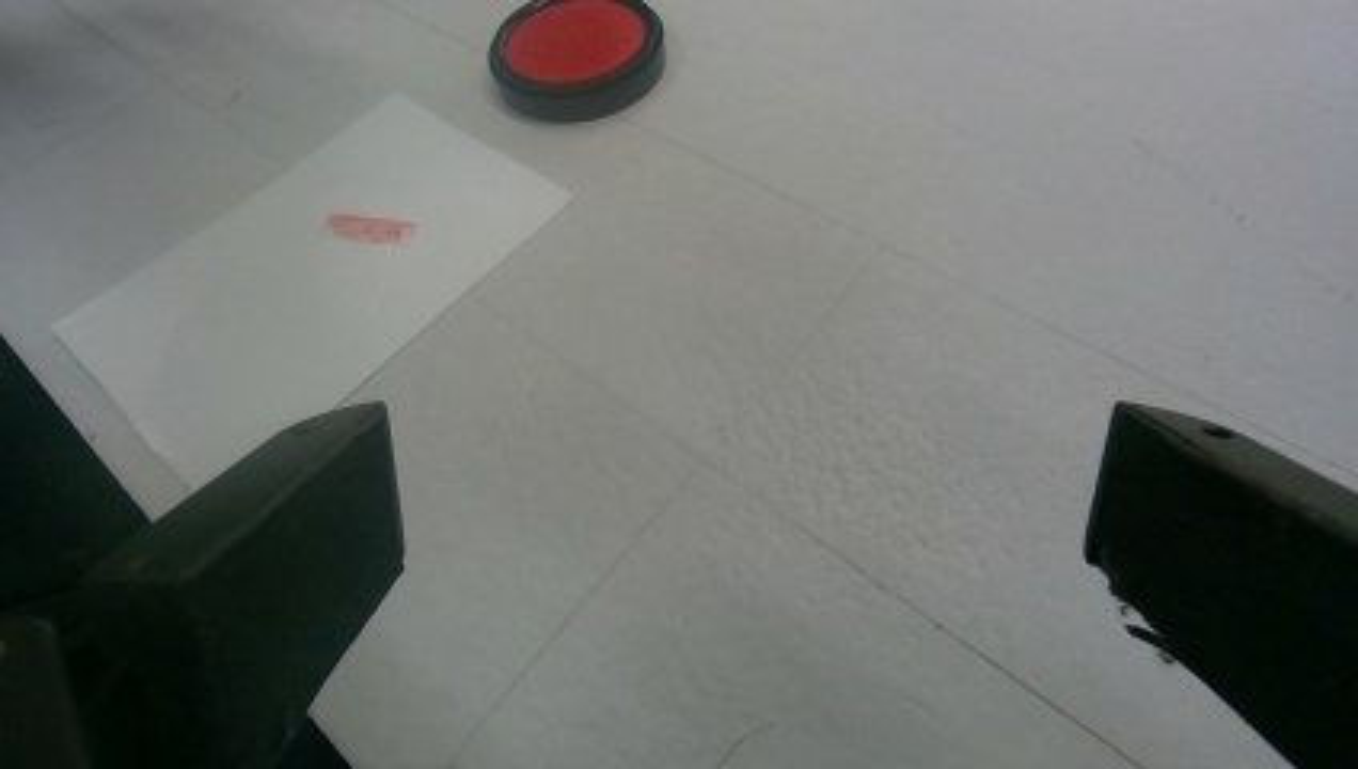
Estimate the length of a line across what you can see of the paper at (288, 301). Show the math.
Real size ≈ 14.6 cm
Opposite edges: (125, 412), (502, 158)
Size in the image = √((502 - 125)² + (412 - 158)²) = 455 px
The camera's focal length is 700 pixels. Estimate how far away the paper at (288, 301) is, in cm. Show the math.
Distance from the camera = focal length · real size / size in the image = 700 · 14.6 / 455 = 22.5 cm
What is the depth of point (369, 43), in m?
0.302
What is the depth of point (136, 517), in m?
0.192
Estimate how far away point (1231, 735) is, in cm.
14.4
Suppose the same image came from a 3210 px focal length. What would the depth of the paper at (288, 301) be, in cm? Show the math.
Distance from the camera = focal length · real size / size in the image = 3210 · 14.6 / 455 = 103.0 cm
